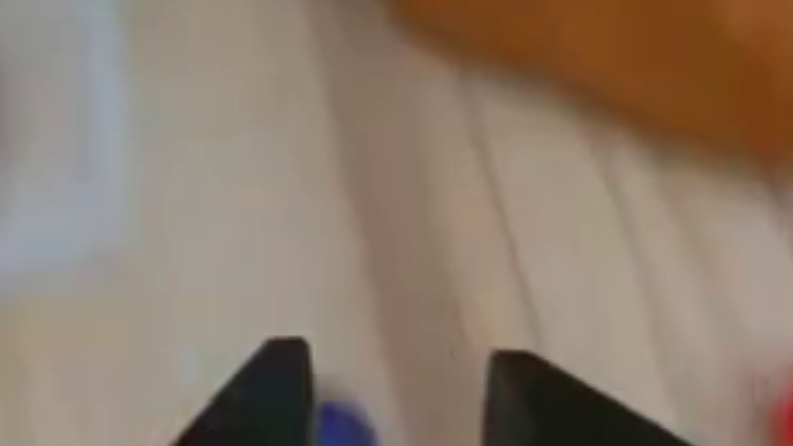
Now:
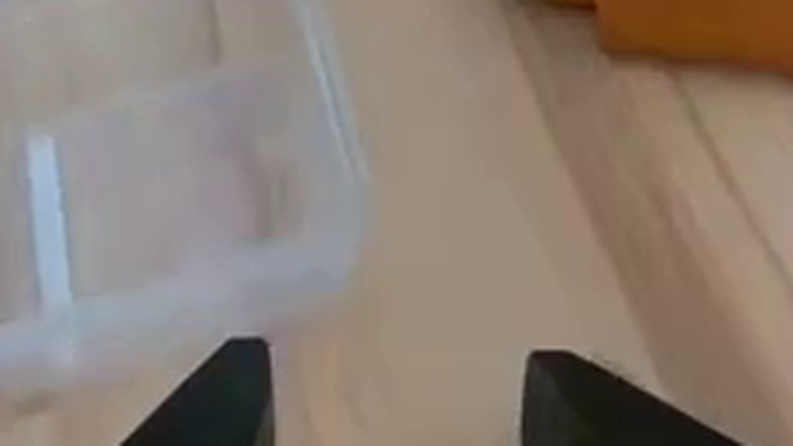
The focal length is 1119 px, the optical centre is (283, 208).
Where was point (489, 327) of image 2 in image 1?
[233, 326]
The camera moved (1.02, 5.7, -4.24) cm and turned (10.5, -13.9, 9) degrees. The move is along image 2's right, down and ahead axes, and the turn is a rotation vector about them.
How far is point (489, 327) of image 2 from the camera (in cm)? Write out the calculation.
Same point in image 1: (233, 326)
Lens distortion: small
Corrected for the turn = (233, 326) rotated by (-10.5, 13.9, -9) degrees = (548, 530)
Parallax in y = 530 − 327 = 203 px
Pixels from centre = 530 − 208 = 322 px
Depth = (focal length × move down − pixels from centre × move ahead) ÷ parallax = (1119 × 5.7 − 322 × (-4.24)) ÷ 203 = (6378.3 − (-1365.28)) ÷ 203 = 7743.58 ÷ 203 = 38.1 cm
